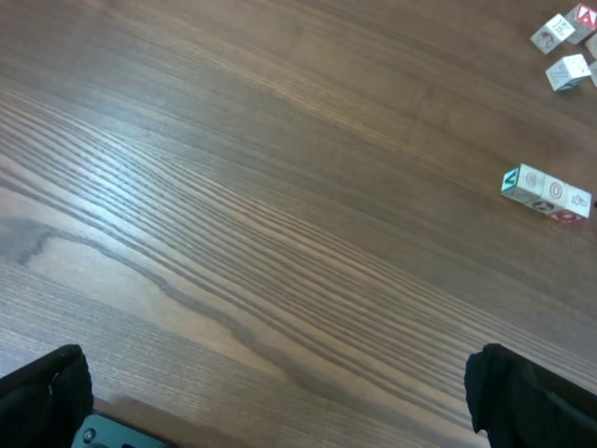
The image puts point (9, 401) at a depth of 6.8 centimeters.
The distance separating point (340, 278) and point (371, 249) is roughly 4.6 centimeters.
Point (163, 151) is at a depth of 41.2 centimeters.
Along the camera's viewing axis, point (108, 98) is 41.5 centimeters out.
